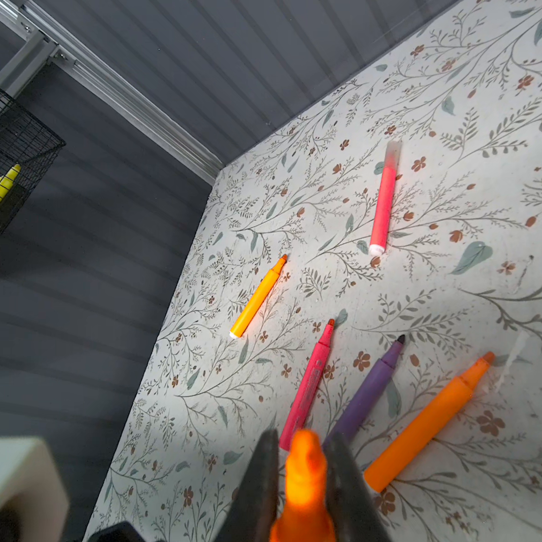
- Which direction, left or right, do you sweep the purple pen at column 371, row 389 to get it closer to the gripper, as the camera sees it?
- left
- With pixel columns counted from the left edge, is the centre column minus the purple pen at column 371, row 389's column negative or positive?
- negative
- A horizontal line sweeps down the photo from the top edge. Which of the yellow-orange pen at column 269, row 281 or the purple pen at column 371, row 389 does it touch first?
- the yellow-orange pen
